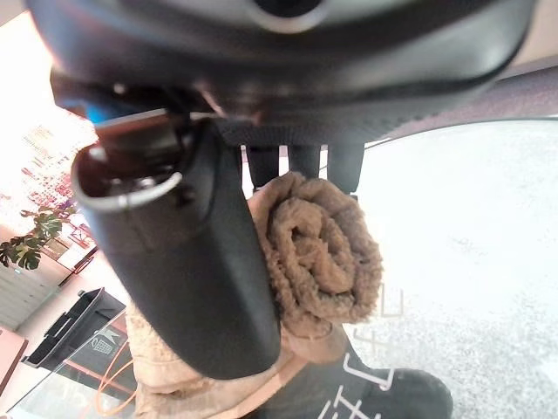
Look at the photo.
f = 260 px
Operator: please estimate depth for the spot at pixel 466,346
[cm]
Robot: It's roughly 40.8 cm from the lens.
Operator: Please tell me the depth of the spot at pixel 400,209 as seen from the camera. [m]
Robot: Looks like 0.733 m.
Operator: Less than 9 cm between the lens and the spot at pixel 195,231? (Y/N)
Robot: Y.
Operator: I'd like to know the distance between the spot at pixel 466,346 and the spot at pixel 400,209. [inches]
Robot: My estimate is 15.7 in.
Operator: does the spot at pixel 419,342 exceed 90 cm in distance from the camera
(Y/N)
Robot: N.
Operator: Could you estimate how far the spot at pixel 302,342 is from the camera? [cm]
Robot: About 10.5 cm.
